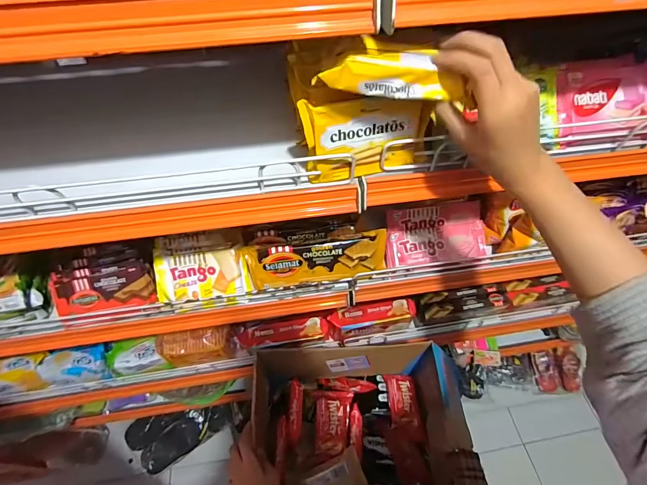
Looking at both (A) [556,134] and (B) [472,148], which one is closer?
(B) [472,148]

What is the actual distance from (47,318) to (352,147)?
54.5 centimetres

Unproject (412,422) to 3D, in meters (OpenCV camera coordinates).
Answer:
(0.186, 0.374, 0.741)

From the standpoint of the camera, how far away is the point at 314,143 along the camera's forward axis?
1.198 ft

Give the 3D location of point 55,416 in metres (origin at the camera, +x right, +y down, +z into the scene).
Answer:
(-0.656, 0.426, 0.881)

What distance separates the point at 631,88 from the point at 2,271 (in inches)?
35.33

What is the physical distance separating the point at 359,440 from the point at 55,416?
74.5 centimetres

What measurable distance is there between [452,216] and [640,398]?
15.64 inches

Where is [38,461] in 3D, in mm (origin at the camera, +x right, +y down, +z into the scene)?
(-787, 603, 993)

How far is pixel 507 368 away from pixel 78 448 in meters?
1.361

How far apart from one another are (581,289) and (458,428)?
1.379 ft

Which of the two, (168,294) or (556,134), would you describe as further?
(168,294)

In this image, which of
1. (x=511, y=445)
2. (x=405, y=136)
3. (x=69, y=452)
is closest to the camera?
(x=405, y=136)

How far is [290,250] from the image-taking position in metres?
0.567

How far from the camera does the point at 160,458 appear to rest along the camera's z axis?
1109mm

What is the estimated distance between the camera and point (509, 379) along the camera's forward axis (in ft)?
3.976

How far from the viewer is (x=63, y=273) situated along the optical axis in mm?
560

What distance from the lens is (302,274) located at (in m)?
0.587

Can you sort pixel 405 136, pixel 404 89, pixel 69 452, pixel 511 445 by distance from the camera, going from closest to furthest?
pixel 404 89 < pixel 405 136 < pixel 69 452 < pixel 511 445

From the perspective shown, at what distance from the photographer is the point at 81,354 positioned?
2.477 ft

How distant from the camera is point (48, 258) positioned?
58.6cm

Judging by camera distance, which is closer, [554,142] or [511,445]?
[554,142]

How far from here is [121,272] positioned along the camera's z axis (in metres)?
0.564
